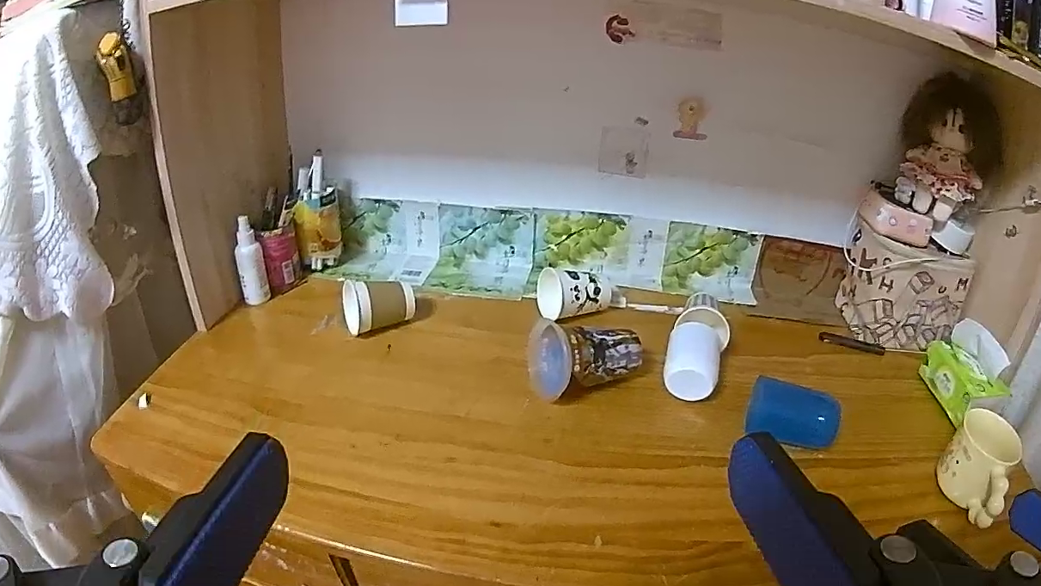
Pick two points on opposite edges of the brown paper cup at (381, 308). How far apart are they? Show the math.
True span ≈ 9.4 cm
Edges: (343, 308), (415, 308)
Apparent span = 415 - 343 = 72 px
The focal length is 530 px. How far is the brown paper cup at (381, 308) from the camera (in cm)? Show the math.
Depth = focal length · true span / apparent span = 530 · 9.4 / 72 = 69.2 cm
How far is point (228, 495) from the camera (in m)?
0.081
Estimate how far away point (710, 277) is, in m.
0.797
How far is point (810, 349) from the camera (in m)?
0.650
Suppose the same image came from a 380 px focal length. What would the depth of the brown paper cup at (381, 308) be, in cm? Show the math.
Depth = focal length · true span / apparent span = 380 · 9.4 / 72 = 49.6 cm
